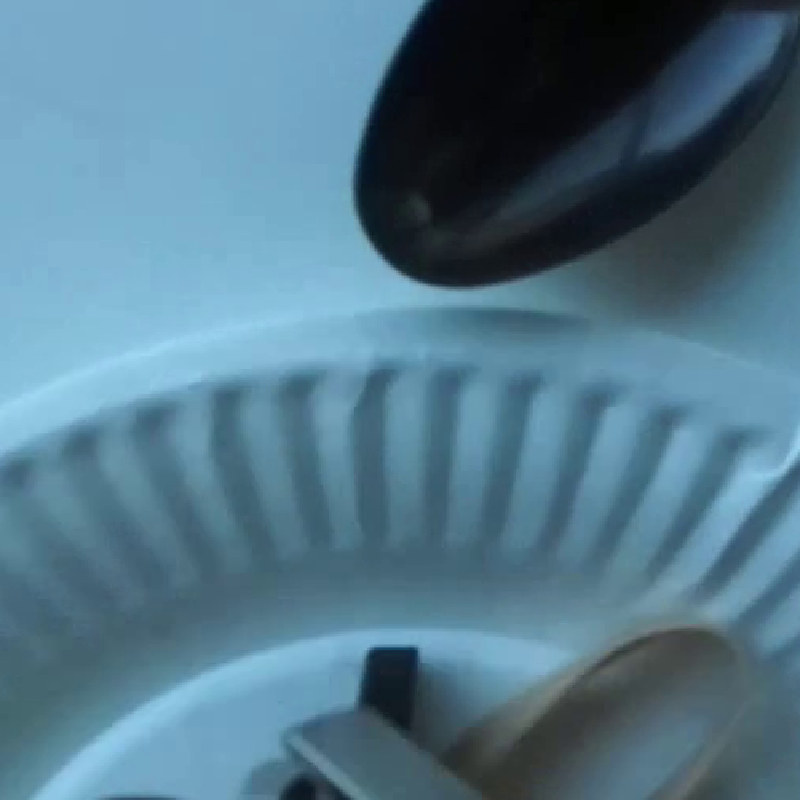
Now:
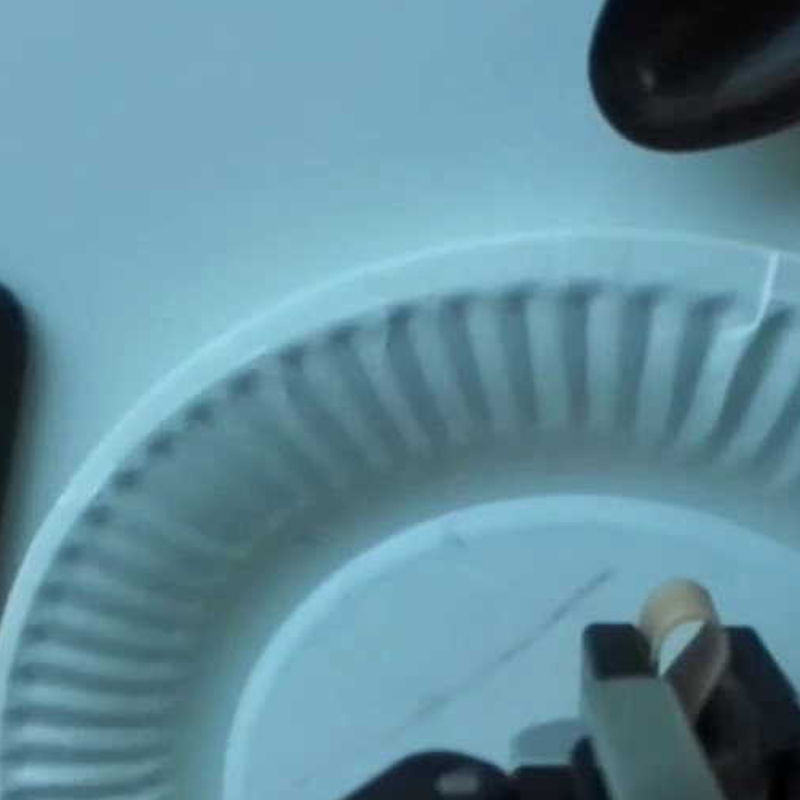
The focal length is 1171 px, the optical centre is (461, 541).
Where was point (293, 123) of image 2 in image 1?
[40, 280]
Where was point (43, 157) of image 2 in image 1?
out of view
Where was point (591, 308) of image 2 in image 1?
[386, 466]
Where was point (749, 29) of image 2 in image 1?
[521, 155]
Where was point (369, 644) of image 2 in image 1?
out of view
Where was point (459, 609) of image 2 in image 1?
out of view
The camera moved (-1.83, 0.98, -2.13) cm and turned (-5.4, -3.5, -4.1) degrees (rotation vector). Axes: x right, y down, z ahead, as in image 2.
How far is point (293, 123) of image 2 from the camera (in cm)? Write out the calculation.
Same point in image 1: (40, 280)
Lens distortion: small
With the camera's turn undone = (40, 280) rotated by (5.4, 3.5, 4.1) degrees = (133, 140)
Parallax in x = 133 - 293 = -160 px
Pixels from centre = 133 - 461 = -328 px
Depth = (focal length * move right - pixels from centre * move ahead) / parallax = (1171 * (-1.83) - (-328) * (-2.13)) / (-160) = (-2142.93 - 698.64) / (-160) = -2841.57 / (-160) = 17.8 cm
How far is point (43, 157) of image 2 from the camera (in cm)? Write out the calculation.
Same point in image 1: out of view, so can't triangulate
Depth by eye: about 18.9 cm
